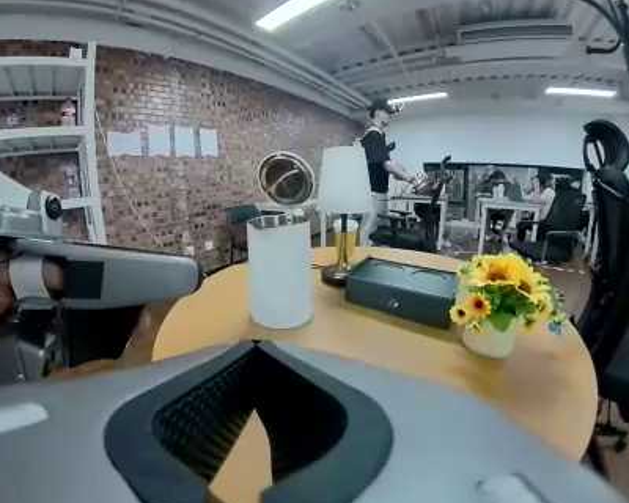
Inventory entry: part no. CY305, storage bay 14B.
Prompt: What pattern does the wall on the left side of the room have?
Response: It has a brick pattern in mixed reddish-brown tones.

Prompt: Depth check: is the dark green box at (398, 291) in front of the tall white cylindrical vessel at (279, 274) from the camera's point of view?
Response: No.

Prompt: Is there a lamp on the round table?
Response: Yes, there is.

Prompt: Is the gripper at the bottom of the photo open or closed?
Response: The gripper looks closed, with its tips meeting.

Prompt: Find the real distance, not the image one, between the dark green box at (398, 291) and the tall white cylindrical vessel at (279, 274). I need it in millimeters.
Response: ~262 millimetres.

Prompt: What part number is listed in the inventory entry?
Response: The part number listed is CY305.

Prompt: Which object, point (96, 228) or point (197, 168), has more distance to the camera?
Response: Point (197, 168).

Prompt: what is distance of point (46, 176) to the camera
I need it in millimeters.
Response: ~1003 millimetres.

